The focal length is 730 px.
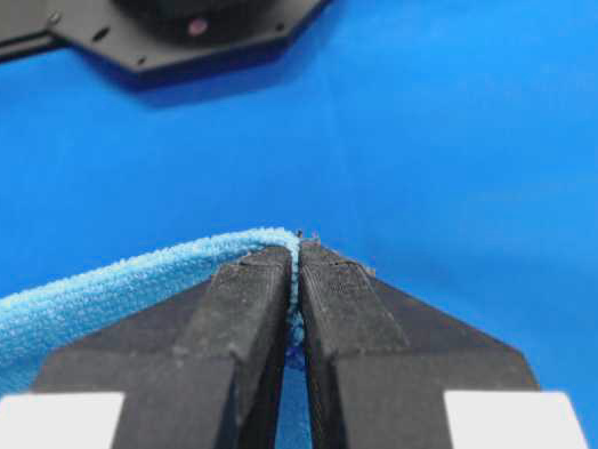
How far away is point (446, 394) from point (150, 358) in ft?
0.12

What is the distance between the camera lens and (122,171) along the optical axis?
0.34m

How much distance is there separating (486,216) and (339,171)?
65 millimetres

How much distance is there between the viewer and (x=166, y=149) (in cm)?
33.9

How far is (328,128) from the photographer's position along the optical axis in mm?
327

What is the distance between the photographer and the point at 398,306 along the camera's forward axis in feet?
0.37

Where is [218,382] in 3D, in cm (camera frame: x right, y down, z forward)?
(-1.0, 1.9, 8.6)

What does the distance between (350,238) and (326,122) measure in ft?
0.20

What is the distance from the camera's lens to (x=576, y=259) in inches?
10.73

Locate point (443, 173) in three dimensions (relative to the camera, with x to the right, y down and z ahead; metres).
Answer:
(0.060, -0.021, 0.303)

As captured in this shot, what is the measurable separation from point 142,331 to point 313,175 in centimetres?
22.0

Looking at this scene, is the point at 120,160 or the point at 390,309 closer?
the point at 390,309

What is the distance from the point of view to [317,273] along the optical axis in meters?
0.13

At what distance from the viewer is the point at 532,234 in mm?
281

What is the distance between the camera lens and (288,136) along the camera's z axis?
32.9 cm

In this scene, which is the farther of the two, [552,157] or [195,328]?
[552,157]

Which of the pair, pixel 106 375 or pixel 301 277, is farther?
pixel 301 277

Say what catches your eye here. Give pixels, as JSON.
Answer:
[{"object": "light blue towel", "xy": [74, 305]}]
